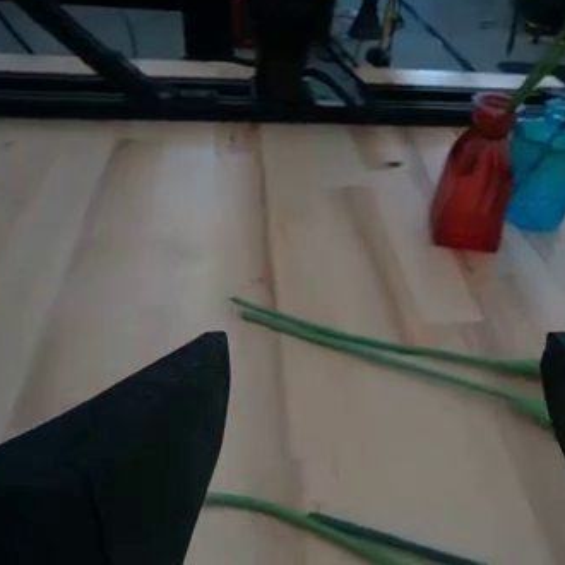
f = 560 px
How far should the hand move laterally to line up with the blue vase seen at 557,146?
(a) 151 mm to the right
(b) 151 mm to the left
a
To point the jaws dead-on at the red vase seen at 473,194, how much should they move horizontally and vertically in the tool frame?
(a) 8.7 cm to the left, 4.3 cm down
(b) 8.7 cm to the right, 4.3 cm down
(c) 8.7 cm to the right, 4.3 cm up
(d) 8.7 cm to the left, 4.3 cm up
b
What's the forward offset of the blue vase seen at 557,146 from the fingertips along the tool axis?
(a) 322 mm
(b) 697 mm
a
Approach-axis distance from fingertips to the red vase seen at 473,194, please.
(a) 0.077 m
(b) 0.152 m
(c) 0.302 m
c
